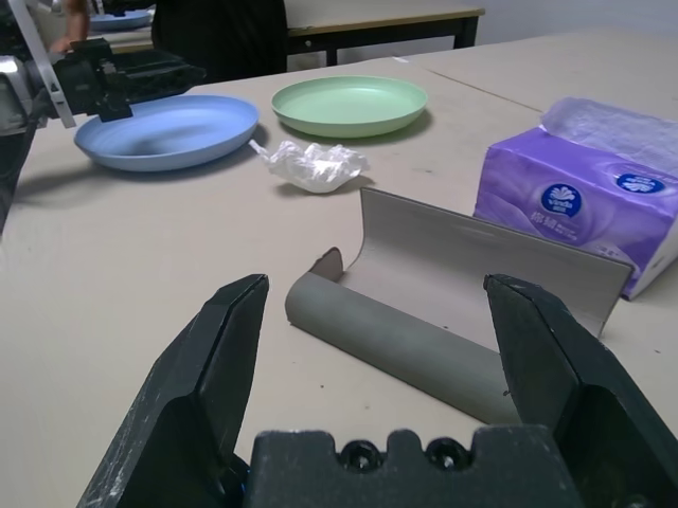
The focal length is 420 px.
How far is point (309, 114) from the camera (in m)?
0.517
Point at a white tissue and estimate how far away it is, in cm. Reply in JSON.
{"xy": [316, 169], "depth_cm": 35.5}
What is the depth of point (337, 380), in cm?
20.9
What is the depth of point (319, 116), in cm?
51.4
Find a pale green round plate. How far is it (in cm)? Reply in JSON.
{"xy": [342, 106], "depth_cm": 54.1}
